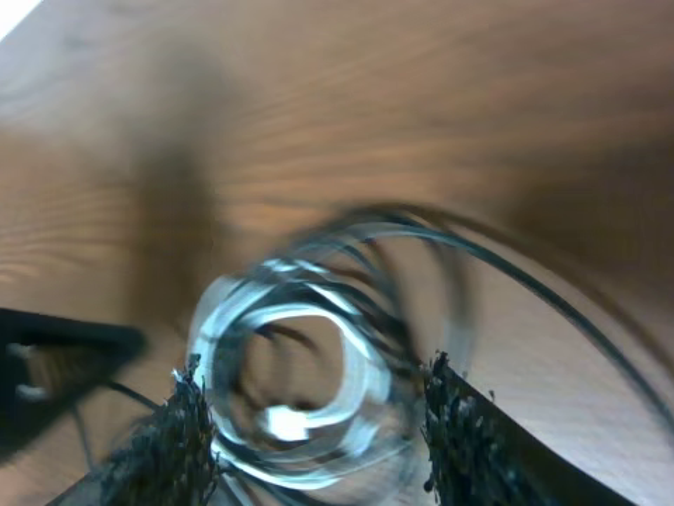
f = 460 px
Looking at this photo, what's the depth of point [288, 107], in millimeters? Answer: roughly 265 mm
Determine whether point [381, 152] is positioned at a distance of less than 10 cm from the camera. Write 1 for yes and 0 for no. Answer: 0
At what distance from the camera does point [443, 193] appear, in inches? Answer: roughly 8.1 in
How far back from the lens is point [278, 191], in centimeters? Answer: roughly 26.0 cm
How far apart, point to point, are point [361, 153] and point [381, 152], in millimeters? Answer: roughly 11 mm
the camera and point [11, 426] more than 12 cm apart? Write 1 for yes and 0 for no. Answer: 1
